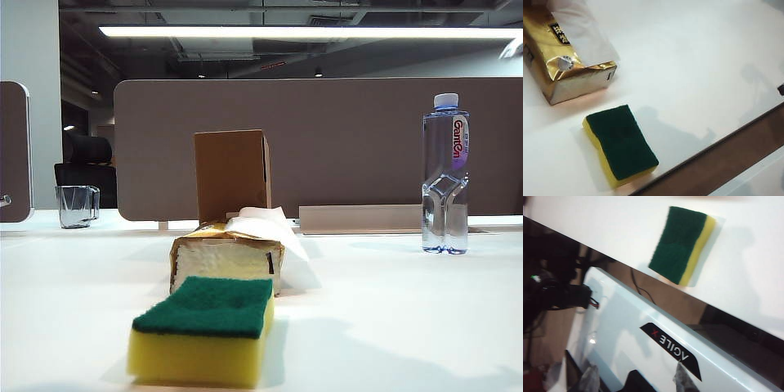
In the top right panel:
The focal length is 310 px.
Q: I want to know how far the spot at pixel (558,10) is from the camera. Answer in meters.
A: 0.466 meters from the camera.
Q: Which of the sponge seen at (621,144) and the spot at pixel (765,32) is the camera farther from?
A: The spot at pixel (765,32), by depth.
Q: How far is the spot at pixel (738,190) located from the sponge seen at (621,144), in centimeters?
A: That's roughly 20.9 centimeters.
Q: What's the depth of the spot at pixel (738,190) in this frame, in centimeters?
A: It's 49.1 centimeters away.
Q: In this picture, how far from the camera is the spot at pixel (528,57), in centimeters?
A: The depth is 44.5 centimeters.
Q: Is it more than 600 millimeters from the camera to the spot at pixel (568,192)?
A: No
